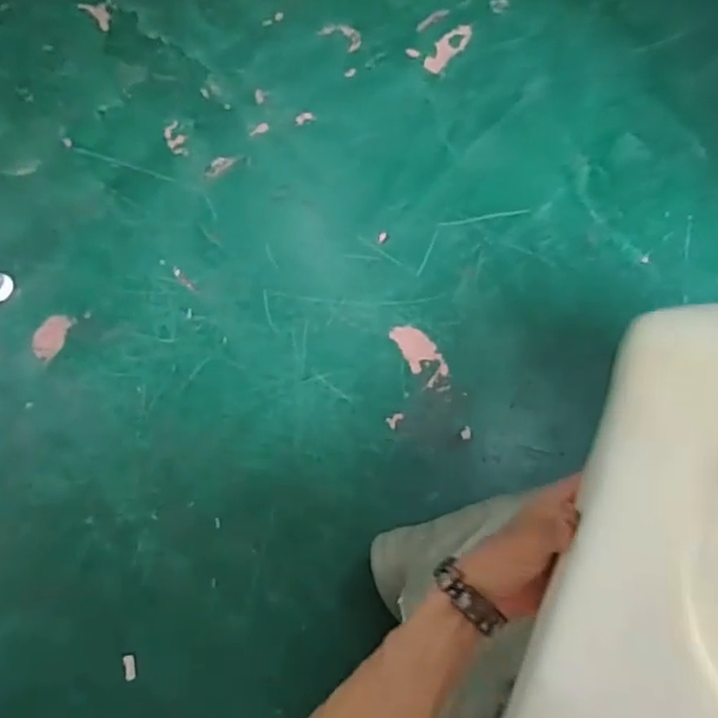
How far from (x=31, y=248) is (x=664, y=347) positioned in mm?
1840

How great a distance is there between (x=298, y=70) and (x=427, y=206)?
0.64 m

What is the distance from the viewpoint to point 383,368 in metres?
1.70

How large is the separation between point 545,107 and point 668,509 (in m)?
1.96

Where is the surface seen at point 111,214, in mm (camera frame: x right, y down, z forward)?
(-709, -409, 1885)

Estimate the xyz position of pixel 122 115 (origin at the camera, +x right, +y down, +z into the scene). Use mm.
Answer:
(-729, -740, 2045)

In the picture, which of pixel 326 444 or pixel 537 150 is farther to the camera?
pixel 537 150

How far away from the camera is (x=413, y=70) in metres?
2.15

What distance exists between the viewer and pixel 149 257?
1.83m

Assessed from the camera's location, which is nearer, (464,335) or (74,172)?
(464,335)

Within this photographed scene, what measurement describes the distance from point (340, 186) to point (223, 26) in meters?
0.74

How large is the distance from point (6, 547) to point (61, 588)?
0.16 m

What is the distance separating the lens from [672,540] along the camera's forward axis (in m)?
0.35

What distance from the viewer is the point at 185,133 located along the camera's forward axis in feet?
6.63

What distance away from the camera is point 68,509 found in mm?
1528

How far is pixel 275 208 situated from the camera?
6.291ft

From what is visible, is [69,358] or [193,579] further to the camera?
[69,358]

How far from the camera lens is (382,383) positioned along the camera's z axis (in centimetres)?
168.4

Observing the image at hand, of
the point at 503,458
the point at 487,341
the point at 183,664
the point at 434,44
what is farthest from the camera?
the point at 434,44

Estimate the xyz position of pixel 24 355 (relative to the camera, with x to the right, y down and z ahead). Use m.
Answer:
(-0.885, -0.008, 1.711)

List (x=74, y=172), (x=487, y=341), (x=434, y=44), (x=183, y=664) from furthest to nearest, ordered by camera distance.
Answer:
(x=434, y=44) > (x=74, y=172) > (x=487, y=341) > (x=183, y=664)

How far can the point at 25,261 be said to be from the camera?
182.6 cm

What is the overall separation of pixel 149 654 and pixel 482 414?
0.95 m
